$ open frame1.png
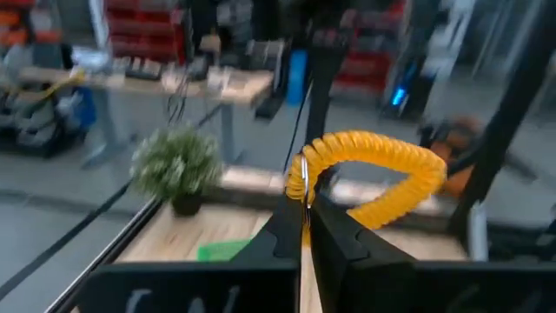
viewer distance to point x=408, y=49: 12 feet.
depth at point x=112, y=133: 9 feet.
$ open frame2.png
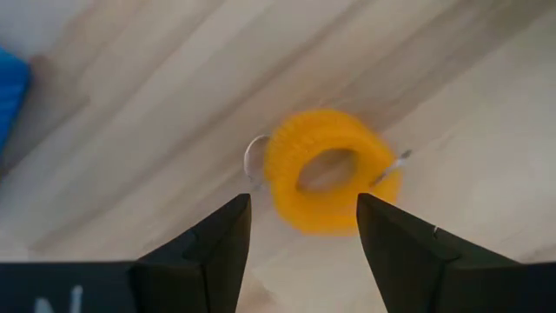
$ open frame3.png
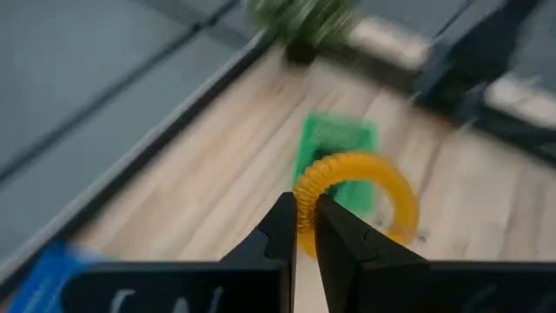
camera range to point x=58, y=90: 5 feet.
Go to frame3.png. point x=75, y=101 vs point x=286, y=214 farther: Point x=75, y=101.
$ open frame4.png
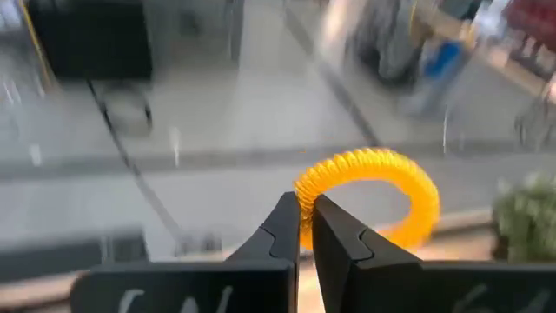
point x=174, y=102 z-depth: 7 feet.
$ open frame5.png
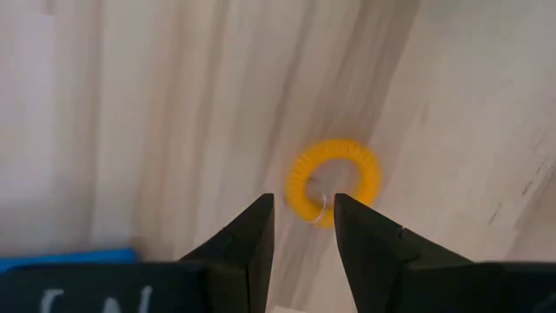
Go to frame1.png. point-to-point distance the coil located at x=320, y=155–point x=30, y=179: 9 feet.
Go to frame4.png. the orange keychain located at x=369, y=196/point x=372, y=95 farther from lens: Point x=372, y=95.
